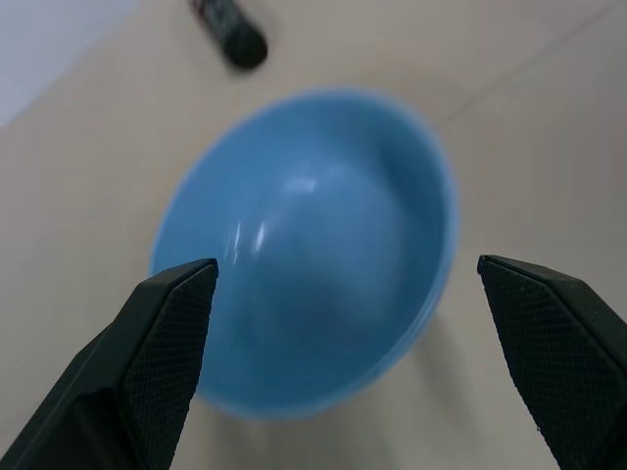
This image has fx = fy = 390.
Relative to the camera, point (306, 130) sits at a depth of 20.3 cm.
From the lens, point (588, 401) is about 6.4 cm away.
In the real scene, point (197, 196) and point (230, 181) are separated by 2.0 cm, point to point.
